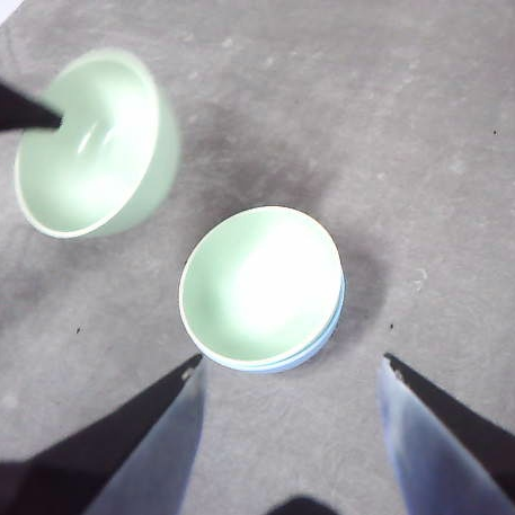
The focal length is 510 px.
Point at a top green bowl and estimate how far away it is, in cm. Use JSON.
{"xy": [94, 177], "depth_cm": 45.5}
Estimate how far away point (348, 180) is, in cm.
52.0
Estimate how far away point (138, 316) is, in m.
0.491
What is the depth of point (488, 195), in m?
0.476
